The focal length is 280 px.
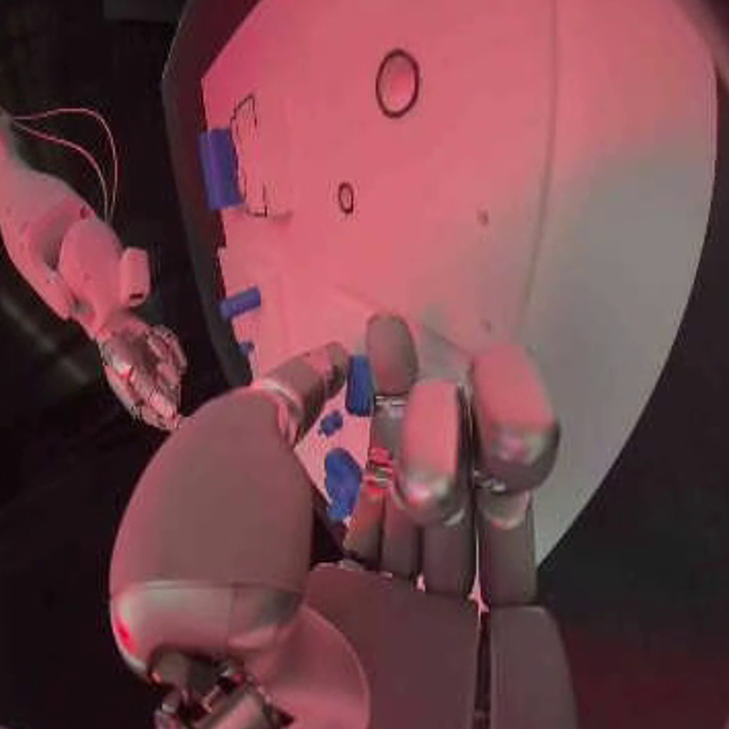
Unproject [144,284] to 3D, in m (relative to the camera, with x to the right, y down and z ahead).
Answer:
(-0.240, -0.080, 0.245)

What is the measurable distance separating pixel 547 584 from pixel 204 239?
0.506 meters

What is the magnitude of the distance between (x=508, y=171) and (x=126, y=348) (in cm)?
33.7

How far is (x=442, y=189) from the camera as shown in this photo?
0.097 meters

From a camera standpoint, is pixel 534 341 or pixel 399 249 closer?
pixel 534 341

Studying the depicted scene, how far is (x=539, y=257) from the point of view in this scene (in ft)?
0.274

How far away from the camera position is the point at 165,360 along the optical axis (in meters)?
0.258

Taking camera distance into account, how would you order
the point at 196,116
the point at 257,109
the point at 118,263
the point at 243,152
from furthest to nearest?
1. the point at 196,116
2. the point at 118,263
3. the point at 243,152
4. the point at 257,109

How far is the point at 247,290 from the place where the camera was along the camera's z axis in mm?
235

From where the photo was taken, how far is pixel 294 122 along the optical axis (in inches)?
5.83

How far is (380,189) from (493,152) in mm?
52

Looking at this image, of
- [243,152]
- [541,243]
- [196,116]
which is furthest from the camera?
[196,116]

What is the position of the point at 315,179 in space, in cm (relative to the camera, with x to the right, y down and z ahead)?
(-2.6, -8.7, 14.9)

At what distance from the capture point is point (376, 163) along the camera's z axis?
4.48 inches

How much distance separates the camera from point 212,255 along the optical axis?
0.367 m

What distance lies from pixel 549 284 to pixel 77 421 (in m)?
1.457

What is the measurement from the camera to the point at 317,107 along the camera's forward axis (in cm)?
12.9

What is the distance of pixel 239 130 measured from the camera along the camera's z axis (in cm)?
16.7

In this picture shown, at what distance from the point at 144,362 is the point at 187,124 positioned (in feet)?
0.970

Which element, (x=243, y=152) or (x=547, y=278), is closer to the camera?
(x=547, y=278)

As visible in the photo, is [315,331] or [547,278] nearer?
[547,278]

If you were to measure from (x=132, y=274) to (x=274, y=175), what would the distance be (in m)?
0.207

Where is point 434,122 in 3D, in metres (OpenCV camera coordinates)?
(0.028, -0.072, 0.089)
